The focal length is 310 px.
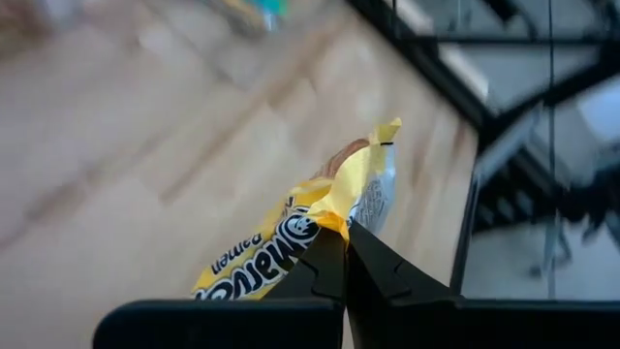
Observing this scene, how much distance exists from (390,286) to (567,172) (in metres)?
0.77

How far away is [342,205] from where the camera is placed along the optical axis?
102mm

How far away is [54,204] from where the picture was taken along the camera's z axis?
22.4 cm

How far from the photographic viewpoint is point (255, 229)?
0.29 m

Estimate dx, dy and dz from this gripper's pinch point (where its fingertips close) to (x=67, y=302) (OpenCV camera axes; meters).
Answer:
(-0.174, 0.065, 0.098)

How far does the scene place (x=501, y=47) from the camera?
464 millimetres

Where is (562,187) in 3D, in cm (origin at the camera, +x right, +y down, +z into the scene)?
(49.7, 2.0, 61.8)

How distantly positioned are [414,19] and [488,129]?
0.827 feet

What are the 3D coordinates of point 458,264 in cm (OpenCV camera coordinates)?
(19.5, 11.6, 41.6)

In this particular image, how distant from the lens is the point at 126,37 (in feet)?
0.98

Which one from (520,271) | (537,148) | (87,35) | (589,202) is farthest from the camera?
(520,271)

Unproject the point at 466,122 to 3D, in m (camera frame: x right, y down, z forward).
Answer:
(0.281, -0.100, 0.572)

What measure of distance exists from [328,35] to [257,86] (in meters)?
0.17

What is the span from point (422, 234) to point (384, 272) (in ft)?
1.19

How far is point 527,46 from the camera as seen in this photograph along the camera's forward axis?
45.0 centimetres

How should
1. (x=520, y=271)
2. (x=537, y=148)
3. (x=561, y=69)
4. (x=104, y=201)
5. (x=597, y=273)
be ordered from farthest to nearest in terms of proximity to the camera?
(x=597, y=273), (x=520, y=271), (x=537, y=148), (x=561, y=69), (x=104, y=201)

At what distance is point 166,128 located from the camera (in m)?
0.29

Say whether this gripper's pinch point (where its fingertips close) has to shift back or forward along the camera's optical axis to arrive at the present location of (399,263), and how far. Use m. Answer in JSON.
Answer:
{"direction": "back", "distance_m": 0.037}

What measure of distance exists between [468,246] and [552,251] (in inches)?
89.33

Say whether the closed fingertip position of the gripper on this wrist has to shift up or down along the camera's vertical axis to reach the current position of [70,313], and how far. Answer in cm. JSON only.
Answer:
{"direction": "down", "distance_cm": 7.1}

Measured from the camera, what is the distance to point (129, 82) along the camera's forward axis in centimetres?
28.4

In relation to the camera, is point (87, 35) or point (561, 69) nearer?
point (87, 35)

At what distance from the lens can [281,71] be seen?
0.39 m

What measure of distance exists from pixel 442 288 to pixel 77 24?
0.36 meters

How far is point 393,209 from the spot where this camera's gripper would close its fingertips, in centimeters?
30.1

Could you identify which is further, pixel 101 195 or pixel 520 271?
pixel 520 271
